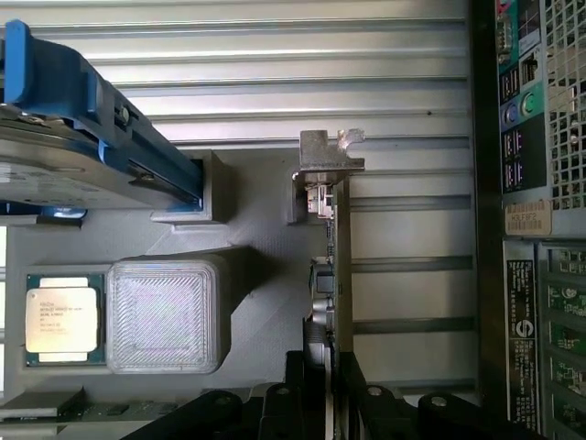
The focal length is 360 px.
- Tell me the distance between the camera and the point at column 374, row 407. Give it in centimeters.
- 9.3 cm
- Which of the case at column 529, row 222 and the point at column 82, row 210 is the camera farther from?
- the point at column 82, row 210
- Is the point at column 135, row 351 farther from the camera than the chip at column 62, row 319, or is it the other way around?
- the chip at column 62, row 319
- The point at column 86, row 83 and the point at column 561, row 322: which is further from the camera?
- the point at column 561, row 322
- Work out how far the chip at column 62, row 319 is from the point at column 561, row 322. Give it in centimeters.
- 28.3 cm
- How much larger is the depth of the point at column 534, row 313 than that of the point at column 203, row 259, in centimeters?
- 12.3 cm
